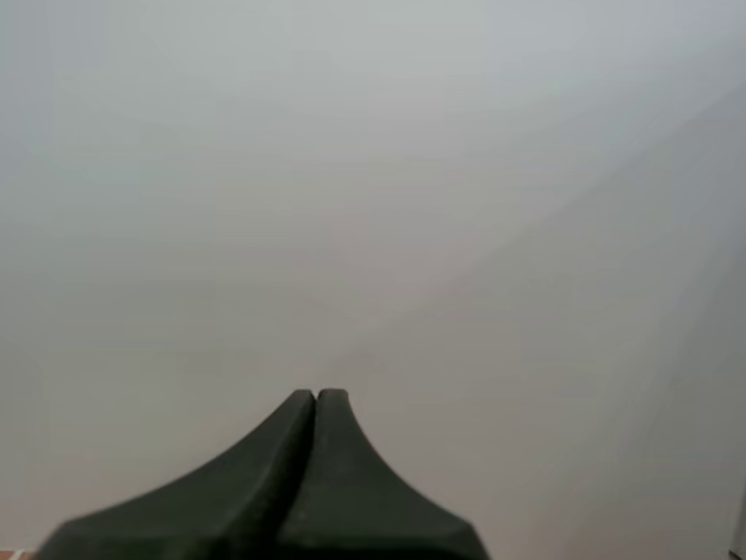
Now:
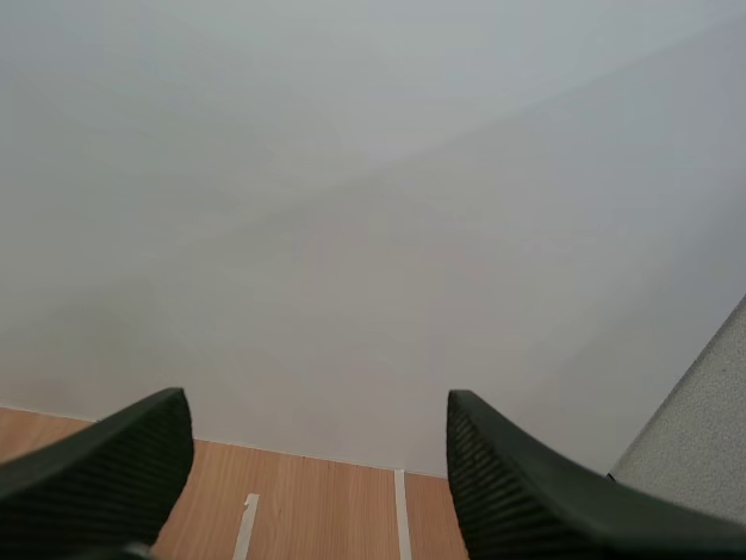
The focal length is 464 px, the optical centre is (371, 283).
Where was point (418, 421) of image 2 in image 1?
[507, 510]
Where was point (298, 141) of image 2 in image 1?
[359, 282]
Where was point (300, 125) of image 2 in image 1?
[359, 270]
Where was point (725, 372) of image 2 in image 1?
out of view
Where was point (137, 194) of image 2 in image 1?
[244, 344]
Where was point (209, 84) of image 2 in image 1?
[289, 255]
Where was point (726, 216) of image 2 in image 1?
[728, 270]
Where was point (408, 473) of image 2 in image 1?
out of view
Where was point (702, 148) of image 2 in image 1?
[682, 222]
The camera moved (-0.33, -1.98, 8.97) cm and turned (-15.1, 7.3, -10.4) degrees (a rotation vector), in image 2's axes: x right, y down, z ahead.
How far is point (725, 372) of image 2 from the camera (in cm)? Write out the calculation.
Same point in image 1: out of view, so can't triangulate
Depth ≈ 44.5 cm
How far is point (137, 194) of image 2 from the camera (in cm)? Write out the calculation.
Same point in image 1: (244, 344)
Lens distortion: small
With the camera's turn undone = (244, 344) rotated by (15.1, -7.3, 10.4) degrees = (179, 191)
Parallax in x = 179 − 137 = 42 px
Pixels from centre = 179 − 371 = -192 px
Depth = (focal length × move right − pixels from centre × move ahead) ÷ parallax = (464 × (-0.33) − (-192) × 8.97) ÷ 42 = (-153.12 − (-1722.24)) ÷ 42 = 1569.12 ÷ 42 = 37.4 cm
